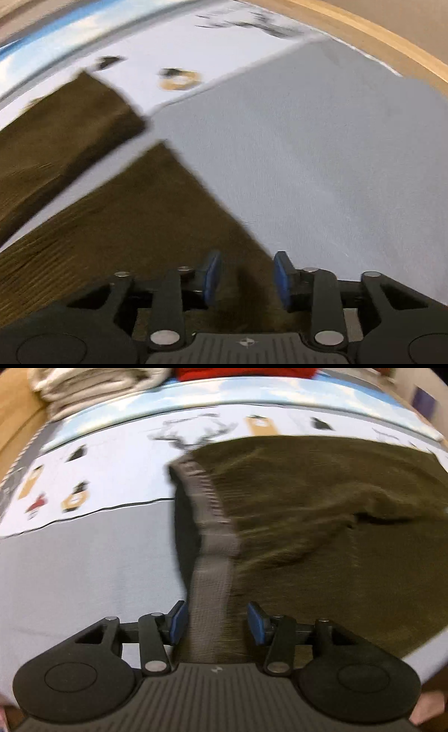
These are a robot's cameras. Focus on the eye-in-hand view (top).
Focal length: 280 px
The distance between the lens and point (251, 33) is 49.8 cm.
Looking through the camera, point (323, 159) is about 29.5 cm away.
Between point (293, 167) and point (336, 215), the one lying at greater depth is point (293, 167).
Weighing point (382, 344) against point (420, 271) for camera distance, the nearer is point (382, 344).
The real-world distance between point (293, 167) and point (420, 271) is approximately 17.0 cm.
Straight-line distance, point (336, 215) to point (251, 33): 41.2 cm.
